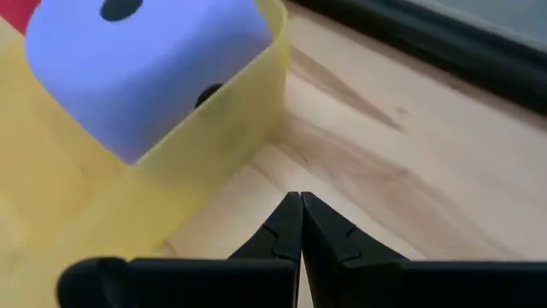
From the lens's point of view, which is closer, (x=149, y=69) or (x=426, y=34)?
(x=149, y=69)

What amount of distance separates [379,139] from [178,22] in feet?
0.37

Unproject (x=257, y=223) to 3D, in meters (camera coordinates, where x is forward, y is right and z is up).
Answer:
(0.146, -0.009, -0.036)

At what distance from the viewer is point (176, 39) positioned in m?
0.10

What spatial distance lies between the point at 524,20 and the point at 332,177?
0.15m

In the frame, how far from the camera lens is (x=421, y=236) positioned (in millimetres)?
131

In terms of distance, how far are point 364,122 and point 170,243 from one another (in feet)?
0.41

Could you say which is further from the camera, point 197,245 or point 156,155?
point 197,245

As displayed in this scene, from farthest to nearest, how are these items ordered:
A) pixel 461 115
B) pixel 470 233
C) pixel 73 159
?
pixel 73 159
pixel 461 115
pixel 470 233

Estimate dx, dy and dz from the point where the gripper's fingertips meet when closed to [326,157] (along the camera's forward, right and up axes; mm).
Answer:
(45, 18, 17)

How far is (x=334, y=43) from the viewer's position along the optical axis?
0.609 feet

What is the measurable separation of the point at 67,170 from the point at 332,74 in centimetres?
18.3

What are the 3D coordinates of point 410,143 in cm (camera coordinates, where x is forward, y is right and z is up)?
(14.9, 7.3, 0.6)

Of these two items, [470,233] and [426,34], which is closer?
[470,233]

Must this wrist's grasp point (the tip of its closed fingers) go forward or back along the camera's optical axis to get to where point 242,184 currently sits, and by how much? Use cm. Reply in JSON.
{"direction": "forward", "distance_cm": 4.7}

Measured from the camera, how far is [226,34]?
0.325 feet

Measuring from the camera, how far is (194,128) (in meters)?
0.11

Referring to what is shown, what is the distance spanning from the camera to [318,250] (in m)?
0.08

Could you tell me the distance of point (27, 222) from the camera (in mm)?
172

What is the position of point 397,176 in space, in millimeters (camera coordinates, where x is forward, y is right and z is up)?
(143, 63, -11)

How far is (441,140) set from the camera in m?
0.15

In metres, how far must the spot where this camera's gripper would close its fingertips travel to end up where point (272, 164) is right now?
0.05

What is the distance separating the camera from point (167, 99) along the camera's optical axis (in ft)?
0.32

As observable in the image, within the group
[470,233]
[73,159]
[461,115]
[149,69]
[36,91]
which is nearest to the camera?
[149,69]

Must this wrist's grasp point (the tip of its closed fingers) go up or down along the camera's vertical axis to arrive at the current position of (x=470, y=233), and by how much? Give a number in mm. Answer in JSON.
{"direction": "down", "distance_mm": 18}

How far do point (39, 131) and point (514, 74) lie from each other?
0.30 metres

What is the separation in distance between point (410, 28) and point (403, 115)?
0.05m
